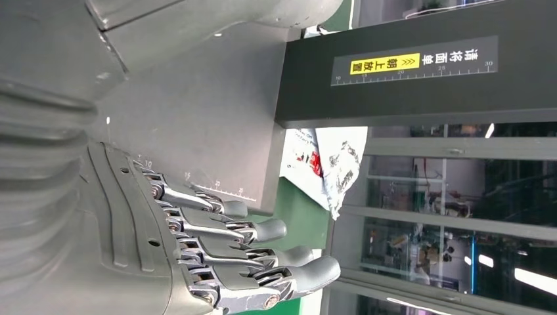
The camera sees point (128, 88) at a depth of 0.242 m.
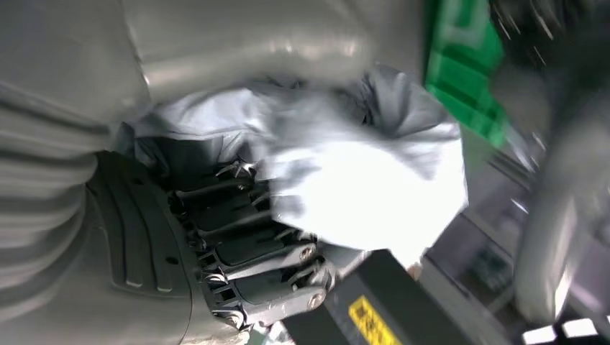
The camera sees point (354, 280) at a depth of 0.334 m.
